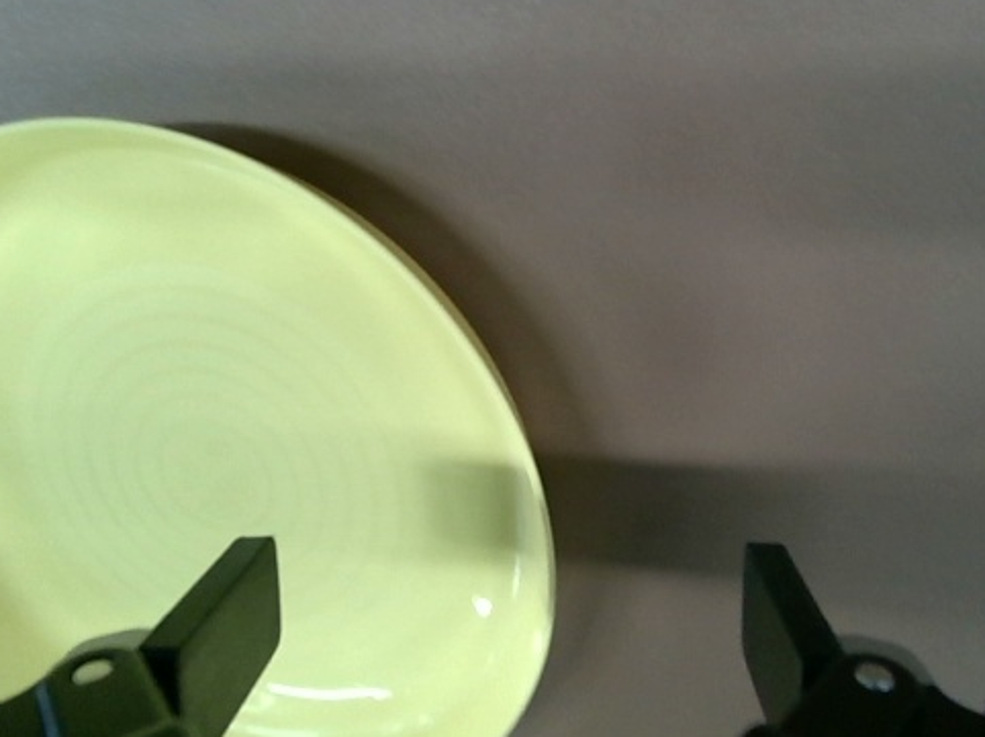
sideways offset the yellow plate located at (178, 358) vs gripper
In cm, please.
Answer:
To be in line with the yellow plate located at (178, 358), the fingertips should slide 8.1 centimetres to the left.
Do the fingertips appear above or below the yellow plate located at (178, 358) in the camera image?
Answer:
In the camera image, the fingertips are below the yellow plate located at (178, 358).
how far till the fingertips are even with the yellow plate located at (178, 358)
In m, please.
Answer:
Looking down the gripper's axis, the fingertips are behind the yellow plate located at (178, 358) by 0.025 metres.
